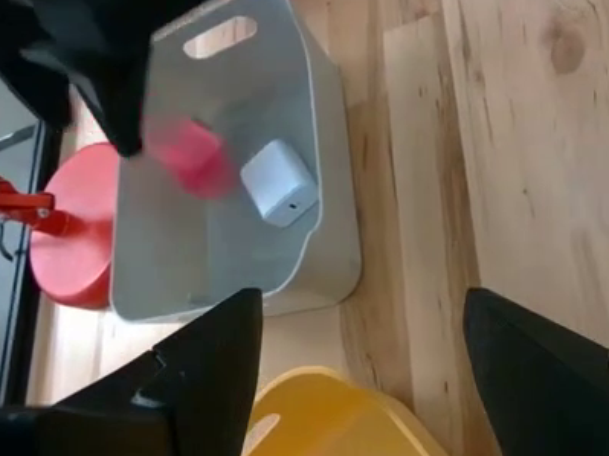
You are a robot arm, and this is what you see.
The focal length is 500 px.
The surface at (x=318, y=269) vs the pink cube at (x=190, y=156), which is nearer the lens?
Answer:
the surface at (x=318, y=269)
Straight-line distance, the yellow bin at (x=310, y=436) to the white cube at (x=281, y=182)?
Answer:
15.7 centimetres
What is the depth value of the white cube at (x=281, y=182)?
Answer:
32.8 centimetres
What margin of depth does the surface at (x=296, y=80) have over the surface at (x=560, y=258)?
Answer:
11.7 centimetres
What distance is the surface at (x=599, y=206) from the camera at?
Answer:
24.7 centimetres
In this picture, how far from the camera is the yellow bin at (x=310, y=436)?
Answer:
27.5 centimetres
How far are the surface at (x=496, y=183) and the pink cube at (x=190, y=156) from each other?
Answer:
22.9 centimetres
